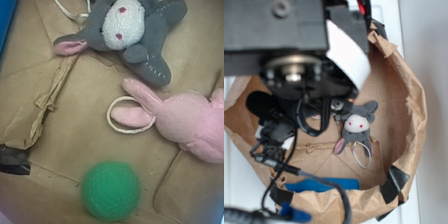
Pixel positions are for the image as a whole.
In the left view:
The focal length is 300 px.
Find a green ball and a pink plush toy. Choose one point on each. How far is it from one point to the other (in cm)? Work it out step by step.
Green ball: at (111, 189), depth ≈ 19.6 cm
Pink plush toy: at (209, 124), depth ≈ 18.7 cm
Offset in the image plane ≈ 7.5 cm
Depth offset = 19.6 - 18.7 = 0.9 cm
Distance = √(offset in the image plane² + depth offset²) = √(7.5² + 0.9²) = 7.6 cm
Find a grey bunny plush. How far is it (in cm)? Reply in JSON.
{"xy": [128, 29], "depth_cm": 17.4}
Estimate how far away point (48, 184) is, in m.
0.222
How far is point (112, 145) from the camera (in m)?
0.223
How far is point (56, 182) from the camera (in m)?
0.222
